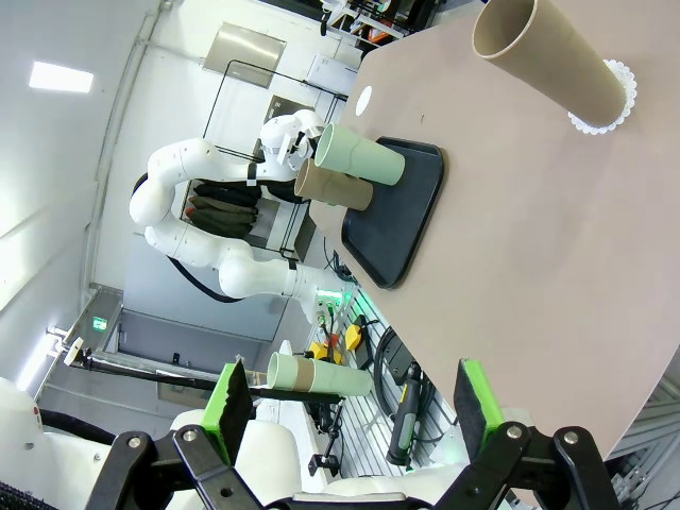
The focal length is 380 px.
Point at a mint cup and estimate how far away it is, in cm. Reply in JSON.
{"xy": [347, 153], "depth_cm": 67.0}
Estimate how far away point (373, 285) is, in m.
0.73
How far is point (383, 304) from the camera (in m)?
0.68
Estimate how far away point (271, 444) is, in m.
0.44
